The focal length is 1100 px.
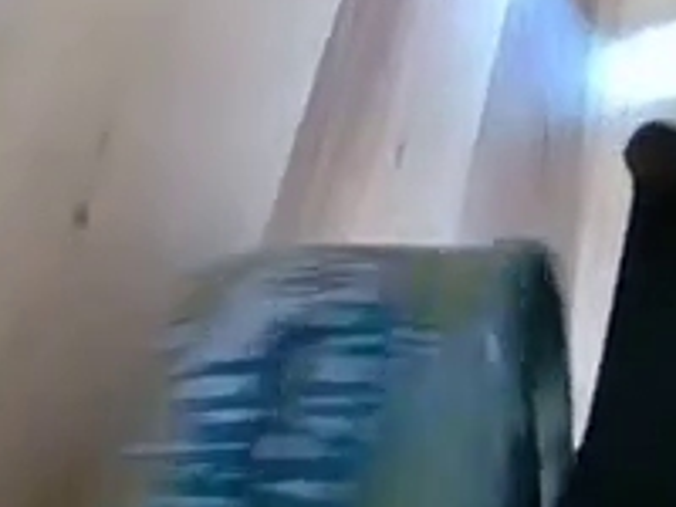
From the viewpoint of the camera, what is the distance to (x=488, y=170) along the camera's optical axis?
23.1cm

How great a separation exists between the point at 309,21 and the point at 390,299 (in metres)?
0.09

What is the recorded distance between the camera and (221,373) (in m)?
0.12

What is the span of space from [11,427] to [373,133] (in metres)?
0.10

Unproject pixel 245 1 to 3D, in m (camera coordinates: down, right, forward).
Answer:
(-0.039, -0.015, 0.178)

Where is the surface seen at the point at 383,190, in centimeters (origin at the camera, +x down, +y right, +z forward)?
(-1.1, 0.7, 20.0)

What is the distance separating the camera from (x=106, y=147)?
148 millimetres

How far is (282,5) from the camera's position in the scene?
0.612 ft

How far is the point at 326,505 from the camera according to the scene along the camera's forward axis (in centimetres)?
10.5

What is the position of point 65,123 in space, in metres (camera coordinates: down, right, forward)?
(-0.017, -0.036, 0.143)

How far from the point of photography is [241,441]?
0.362ft

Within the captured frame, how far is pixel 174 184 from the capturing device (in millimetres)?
157

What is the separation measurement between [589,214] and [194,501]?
6.89 inches

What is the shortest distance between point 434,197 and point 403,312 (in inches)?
3.88

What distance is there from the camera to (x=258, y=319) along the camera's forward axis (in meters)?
0.12

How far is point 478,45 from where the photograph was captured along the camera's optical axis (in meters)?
0.24
